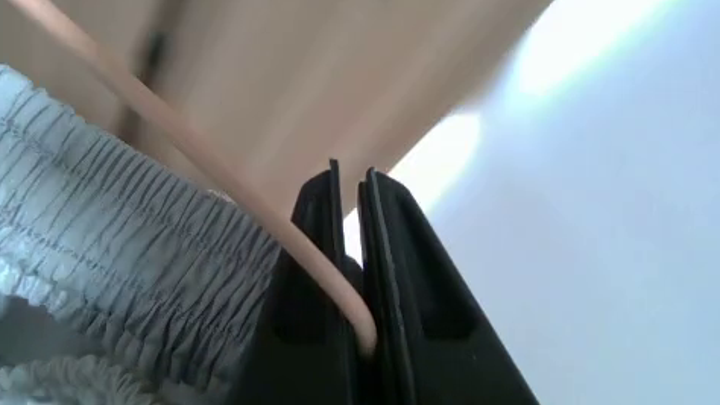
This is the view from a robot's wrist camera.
distance from camera to the spot at (506, 41): 1068 mm
range to the spot at (506, 12): 1030 mm
the spot at (520, 47) depth (from camera): 1072 mm
the spot at (517, 34) depth (from camera): 1057 mm
the spot at (520, 47) to the spot at (517, 34) straight line: 30 mm
